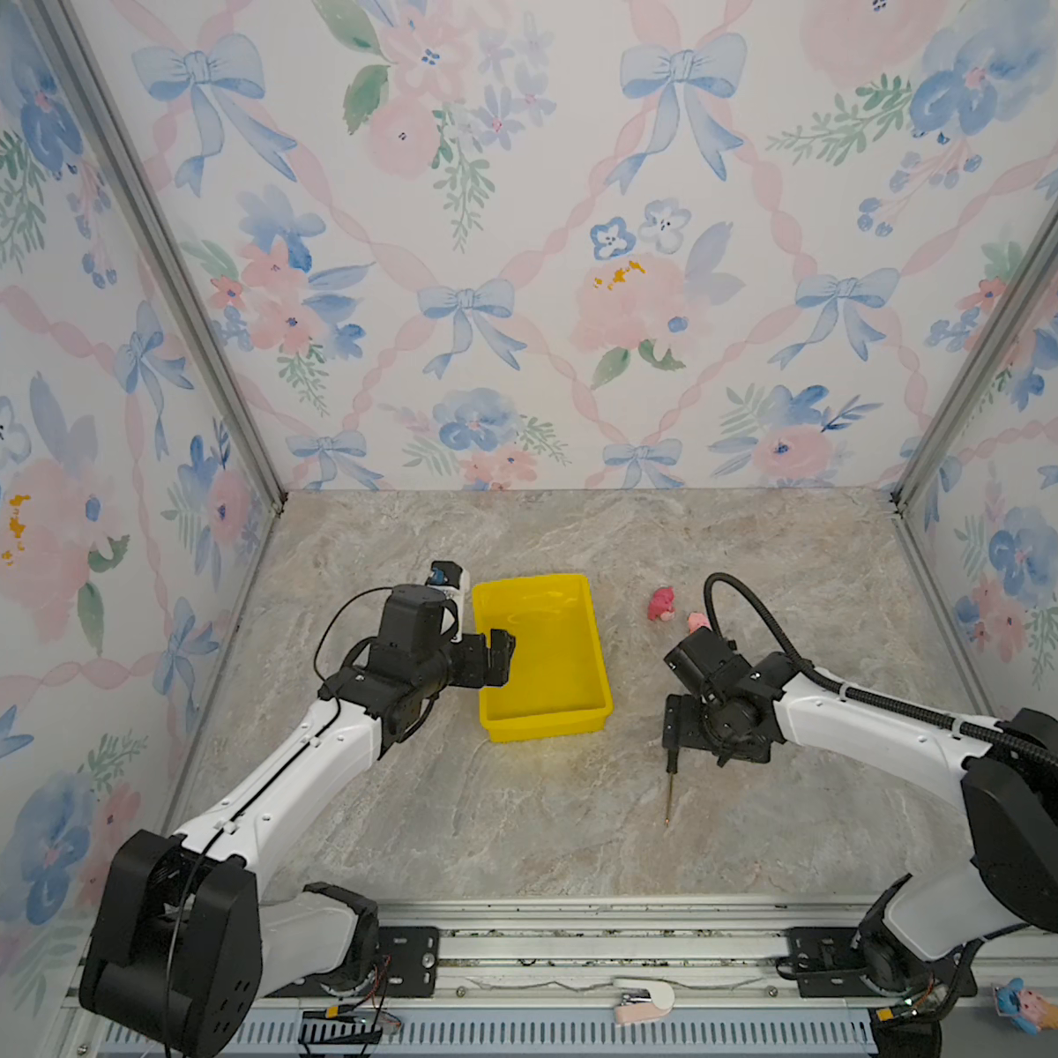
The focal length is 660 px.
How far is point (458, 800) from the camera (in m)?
0.877
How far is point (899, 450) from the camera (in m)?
1.186
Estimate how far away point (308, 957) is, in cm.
58.8
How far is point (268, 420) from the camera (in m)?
1.136
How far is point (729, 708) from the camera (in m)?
0.655
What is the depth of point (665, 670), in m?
1.001
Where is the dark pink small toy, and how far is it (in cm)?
(662, 606), 103.0 cm
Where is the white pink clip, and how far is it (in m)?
(643, 1000), 0.717 m
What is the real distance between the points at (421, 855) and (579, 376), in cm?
74.3
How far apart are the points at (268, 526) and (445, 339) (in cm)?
51.7
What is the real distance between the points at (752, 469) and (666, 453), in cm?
17.0
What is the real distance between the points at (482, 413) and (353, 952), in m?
0.802
